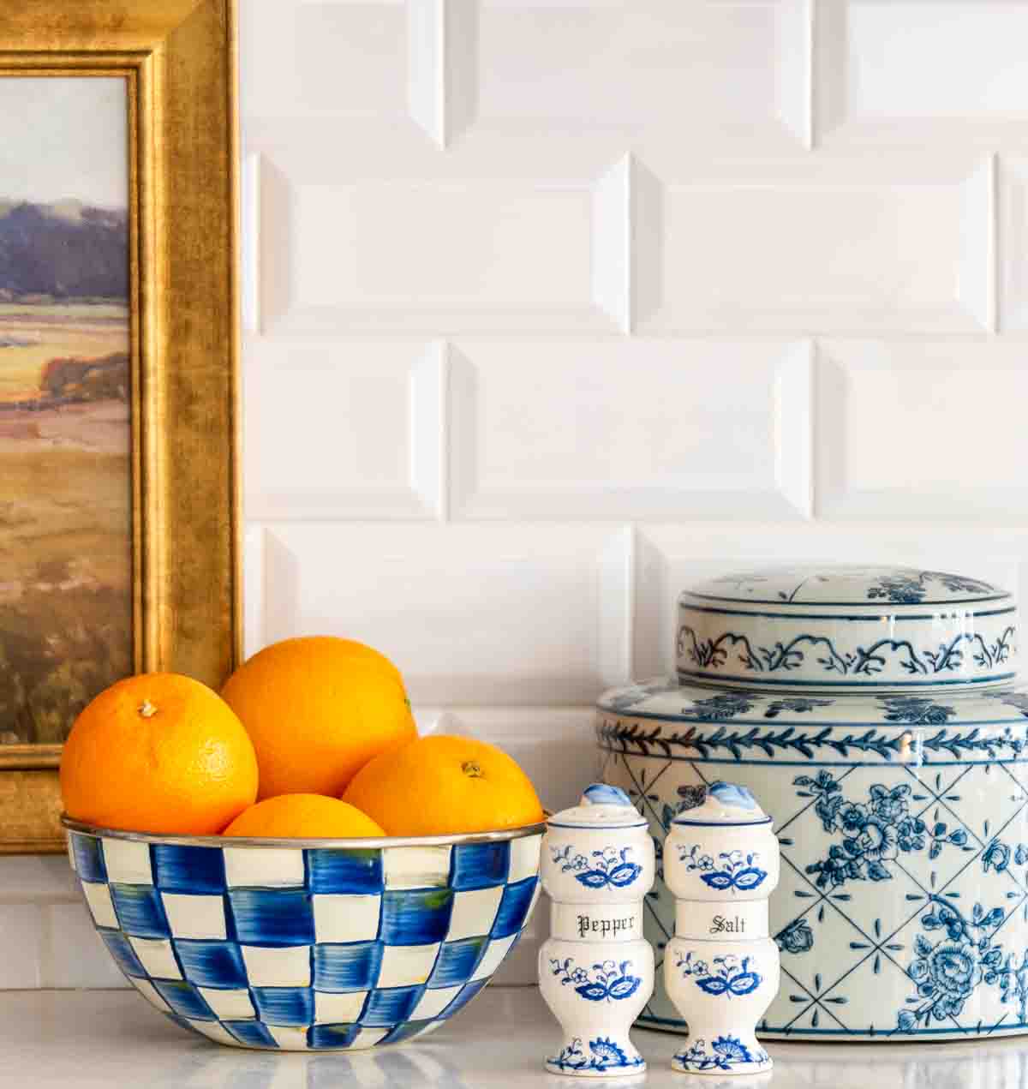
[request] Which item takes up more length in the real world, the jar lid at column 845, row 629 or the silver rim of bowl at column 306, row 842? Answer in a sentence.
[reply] Looking at the jar lid at column 845, row 629 and the silver rim of bowl at column 306, row 842, the one that is larger in reality is the silver rim of bowl.
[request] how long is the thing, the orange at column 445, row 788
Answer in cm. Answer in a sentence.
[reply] In the real world, the longest dimension of the orange at column 445, row 788 is about 7.2 cm.
